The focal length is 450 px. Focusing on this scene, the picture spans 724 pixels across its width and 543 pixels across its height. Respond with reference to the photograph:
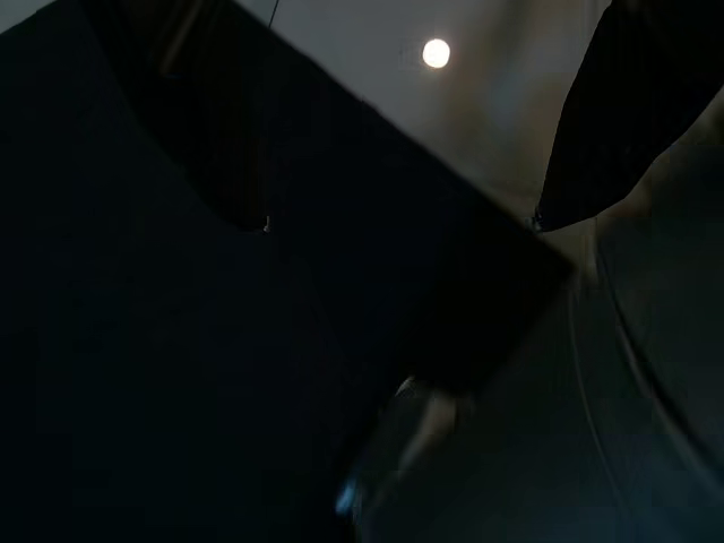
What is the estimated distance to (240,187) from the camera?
0.094 metres
